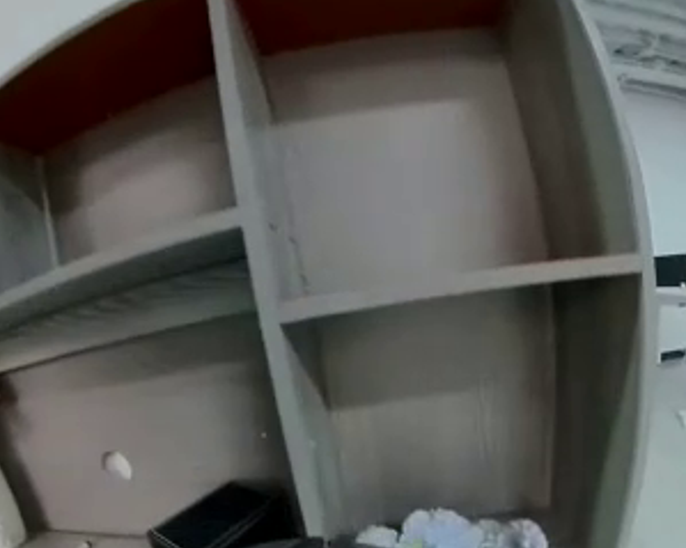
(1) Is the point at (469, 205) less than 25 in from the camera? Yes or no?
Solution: yes
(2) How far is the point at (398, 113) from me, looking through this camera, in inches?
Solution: about 13.6 in
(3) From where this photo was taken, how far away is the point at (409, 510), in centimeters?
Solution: about 32.3 cm
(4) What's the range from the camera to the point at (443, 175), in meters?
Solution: about 0.340 m
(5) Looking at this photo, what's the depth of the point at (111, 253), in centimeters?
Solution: about 22.0 cm
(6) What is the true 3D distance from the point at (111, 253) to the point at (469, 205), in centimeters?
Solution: about 30.5 cm
